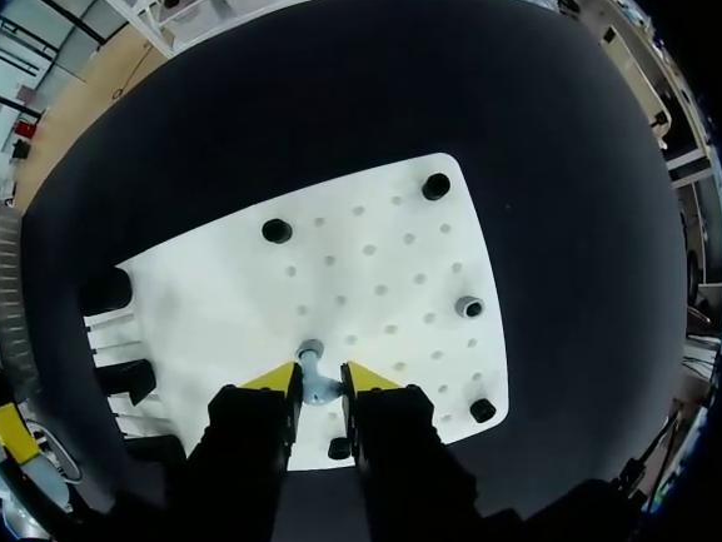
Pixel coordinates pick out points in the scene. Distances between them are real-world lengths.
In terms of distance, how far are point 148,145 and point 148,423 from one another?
21.6 centimetres

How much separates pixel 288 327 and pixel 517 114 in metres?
0.198

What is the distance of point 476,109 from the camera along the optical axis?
0.134 m

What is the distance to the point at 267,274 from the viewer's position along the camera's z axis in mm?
127

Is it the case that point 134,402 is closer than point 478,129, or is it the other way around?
point 134,402

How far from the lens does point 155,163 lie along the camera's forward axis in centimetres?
13.5

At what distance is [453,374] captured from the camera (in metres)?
0.125

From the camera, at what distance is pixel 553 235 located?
133mm

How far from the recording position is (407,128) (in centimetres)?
13.4

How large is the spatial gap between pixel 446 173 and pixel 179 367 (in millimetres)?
189

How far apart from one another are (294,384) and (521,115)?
20.8cm

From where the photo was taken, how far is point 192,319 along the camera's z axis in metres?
0.127

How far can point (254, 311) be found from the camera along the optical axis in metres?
0.126

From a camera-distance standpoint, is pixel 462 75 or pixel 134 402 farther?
pixel 462 75

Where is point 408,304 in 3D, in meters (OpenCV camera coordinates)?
(0.023, 0.016, 0.126)

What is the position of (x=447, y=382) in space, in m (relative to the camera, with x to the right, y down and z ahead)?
(0.046, 0.058, 0.125)

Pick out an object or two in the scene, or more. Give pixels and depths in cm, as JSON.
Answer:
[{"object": "small pale earbud", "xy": [309, 352], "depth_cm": 11.4}, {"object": "board", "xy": [373, 267], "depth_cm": 12.6}]
